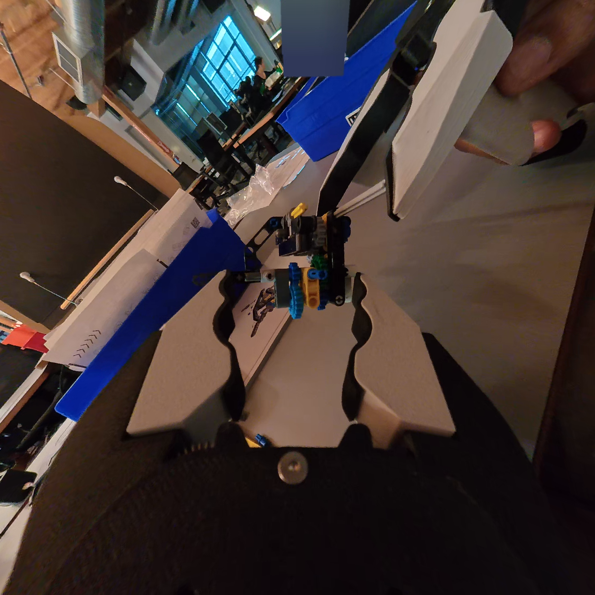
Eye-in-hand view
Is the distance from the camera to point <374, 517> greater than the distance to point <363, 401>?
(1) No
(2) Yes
1
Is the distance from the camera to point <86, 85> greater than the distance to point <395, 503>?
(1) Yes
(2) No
1
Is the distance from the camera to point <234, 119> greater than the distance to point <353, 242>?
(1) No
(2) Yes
2
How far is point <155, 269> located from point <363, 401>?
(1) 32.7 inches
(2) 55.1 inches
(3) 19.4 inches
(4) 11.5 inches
4
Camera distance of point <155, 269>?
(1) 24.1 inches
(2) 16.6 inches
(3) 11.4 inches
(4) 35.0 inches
3
